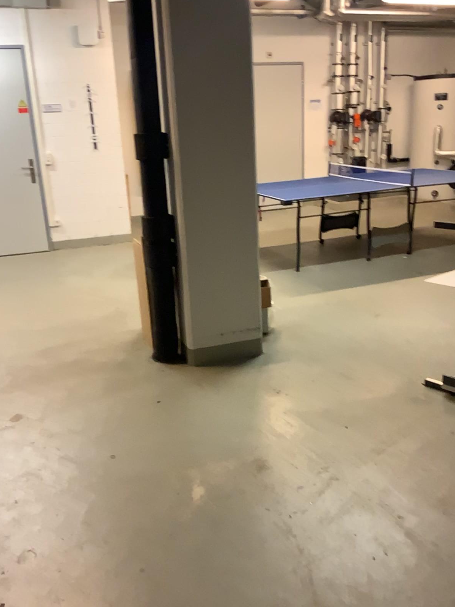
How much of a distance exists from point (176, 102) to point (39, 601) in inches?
101

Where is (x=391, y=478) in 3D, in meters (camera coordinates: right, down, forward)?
(0.71, 0.75, 2.60)

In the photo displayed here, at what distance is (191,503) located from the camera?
8.19ft

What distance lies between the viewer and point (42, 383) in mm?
3727

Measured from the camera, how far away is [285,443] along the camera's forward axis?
2922mm

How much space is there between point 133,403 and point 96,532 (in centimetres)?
111

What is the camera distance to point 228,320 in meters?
3.89

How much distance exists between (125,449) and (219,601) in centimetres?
110

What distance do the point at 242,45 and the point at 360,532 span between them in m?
2.62

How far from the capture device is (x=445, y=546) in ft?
7.13

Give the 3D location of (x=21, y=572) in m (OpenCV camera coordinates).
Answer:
(-0.73, 0.95, 2.16)

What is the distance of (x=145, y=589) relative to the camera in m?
2.05

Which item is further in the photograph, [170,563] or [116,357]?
[116,357]

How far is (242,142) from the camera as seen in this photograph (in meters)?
3.61

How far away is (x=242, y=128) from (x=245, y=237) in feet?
2.11

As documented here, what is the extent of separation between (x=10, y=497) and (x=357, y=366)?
7.03 ft

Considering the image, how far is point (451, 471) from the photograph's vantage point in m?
2.63

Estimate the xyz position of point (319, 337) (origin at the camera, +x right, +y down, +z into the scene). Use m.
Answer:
(0.66, 0.24, 4.31)

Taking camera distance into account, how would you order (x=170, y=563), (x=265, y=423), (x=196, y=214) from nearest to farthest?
(x=170, y=563)
(x=265, y=423)
(x=196, y=214)

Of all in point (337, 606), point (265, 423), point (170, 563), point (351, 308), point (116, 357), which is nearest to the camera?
point (337, 606)

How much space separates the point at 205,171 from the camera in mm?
3601

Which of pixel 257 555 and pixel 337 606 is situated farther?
pixel 257 555
